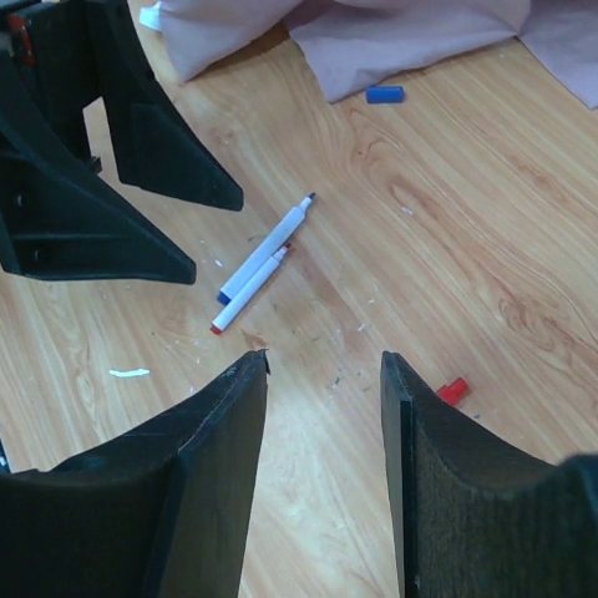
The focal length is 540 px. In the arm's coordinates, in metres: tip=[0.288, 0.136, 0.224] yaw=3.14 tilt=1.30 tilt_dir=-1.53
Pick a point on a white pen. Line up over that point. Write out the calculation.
White pen: at (292, 221)
Going straight down, the gripper lands at: (388, 463)
Error right in the image ≈ -0.067 m
Error up in the image ≈ 0.180 m
Image right, in the arm's axes = (cos(yaw), sin(yaw)) = (cos(3.14), sin(3.14)) = (-1.000, 0.002)
Image up, in the arm's axes = (-sin(yaw), cos(yaw)) = (-0.002, -1.000)
Move = error right * image right + error up * image up = -0.067 * (-1.000, 0.002) + 0.180 * (-0.002, -1.000) = (0.067, -0.180) m
New position = tip + move = (0.288, 0.136) + (0.067, -0.180) = (0.355, -0.044) m
Length of the move = sqrt(0.067^2 + (-0.180)^2) = 0.192 m
Lined up already (within 0.02 m)? 0.192 >= 0.02, so no
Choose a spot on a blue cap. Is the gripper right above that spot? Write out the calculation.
Blue cap: at (383, 94)
Going straight down, the gripper lands at: (388, 463)
Error right in the image ≈ 0.008 m
Error up in the image ≈ 0.292 m
Image right, in the arm's axes = (cos(yaw), sin(yaw)) = (cos(3.14), sin(3.14)) = (-1.000, 0.002)
Image up, in the arm's axes = (-sin(yaw), cos(yaw)) = (-0.002, -1.000)
Move = error right * image right + error up * image up = 0.008 * (-1.000, 0.002) + 0.292 * (-0.002, -1.000) = (-0.009, -0.292) m
New position = tip + move = (0.288, 0.136) + (-0.009, -0.292) = (0.279, -0.156) m
Length of the move = sqrt((-0.009)^2 + (-0.292)^2) = 0.292 m
Lined up (within 0.02 m)? 0.292 >= 0.02, so no
